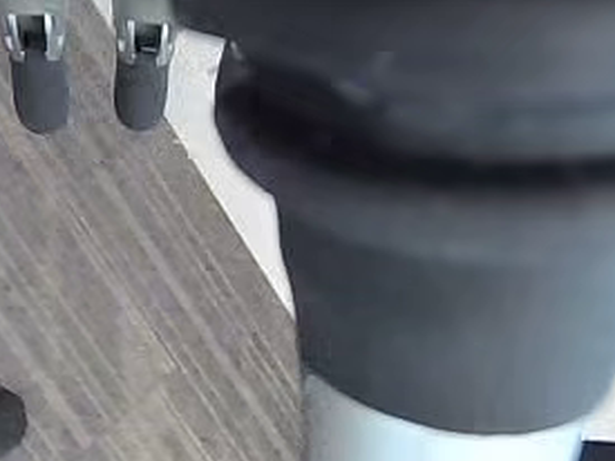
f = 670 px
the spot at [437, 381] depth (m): 0.067
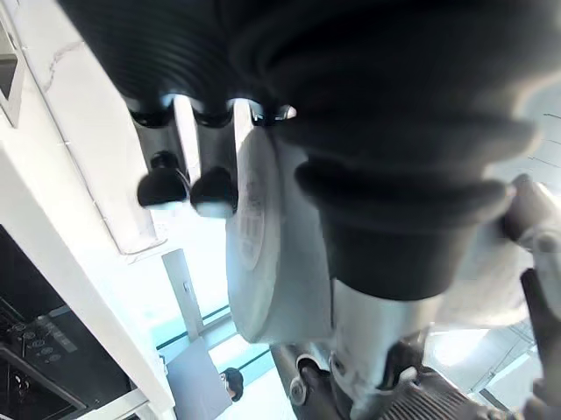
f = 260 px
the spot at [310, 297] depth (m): 0.092
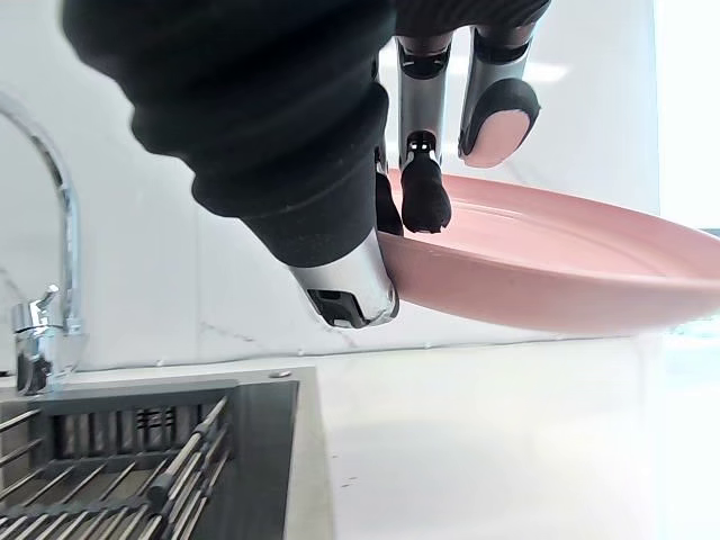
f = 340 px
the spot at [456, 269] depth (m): 0.091
